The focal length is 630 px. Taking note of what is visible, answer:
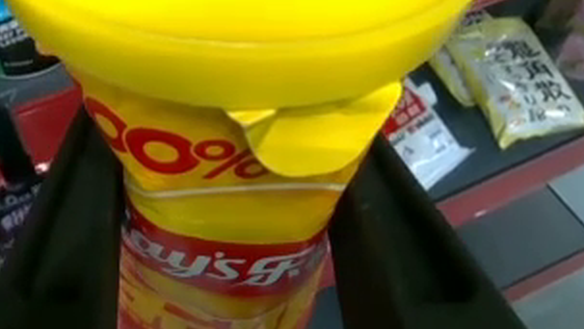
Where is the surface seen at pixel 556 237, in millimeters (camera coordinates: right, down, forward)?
(478, 134, 1286)

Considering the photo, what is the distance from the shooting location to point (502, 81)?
0.886 meters

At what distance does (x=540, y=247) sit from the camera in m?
1.267

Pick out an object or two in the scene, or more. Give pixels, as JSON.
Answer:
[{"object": "yellow lid", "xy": [232, 10]}]

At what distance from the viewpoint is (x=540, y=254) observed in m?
1.261

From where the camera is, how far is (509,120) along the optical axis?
33.69 inches

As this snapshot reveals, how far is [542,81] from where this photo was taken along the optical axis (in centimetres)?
89.9

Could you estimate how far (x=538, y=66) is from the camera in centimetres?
91.5

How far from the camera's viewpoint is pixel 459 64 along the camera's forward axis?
896 millimetres

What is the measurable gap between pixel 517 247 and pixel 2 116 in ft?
3.640

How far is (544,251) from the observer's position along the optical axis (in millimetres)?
1267

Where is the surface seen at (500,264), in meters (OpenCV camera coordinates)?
(0.364, 0.180, 1.232)
